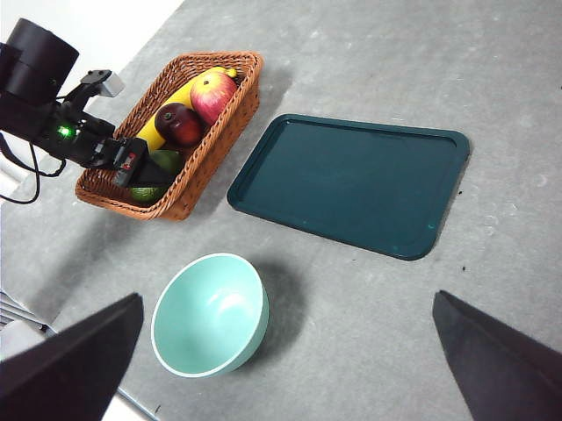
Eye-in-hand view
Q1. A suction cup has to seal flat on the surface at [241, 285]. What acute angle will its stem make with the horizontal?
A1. ~26°

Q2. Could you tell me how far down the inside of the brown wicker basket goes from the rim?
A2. ~5 cm

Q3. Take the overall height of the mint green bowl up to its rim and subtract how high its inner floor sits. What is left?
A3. ~5 cm

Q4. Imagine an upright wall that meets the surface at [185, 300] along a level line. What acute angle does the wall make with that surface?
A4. ~25°

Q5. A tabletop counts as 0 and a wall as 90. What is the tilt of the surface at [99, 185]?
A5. ~71°

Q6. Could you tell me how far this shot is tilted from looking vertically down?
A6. ~40°

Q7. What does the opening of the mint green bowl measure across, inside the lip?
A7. ~11 cm

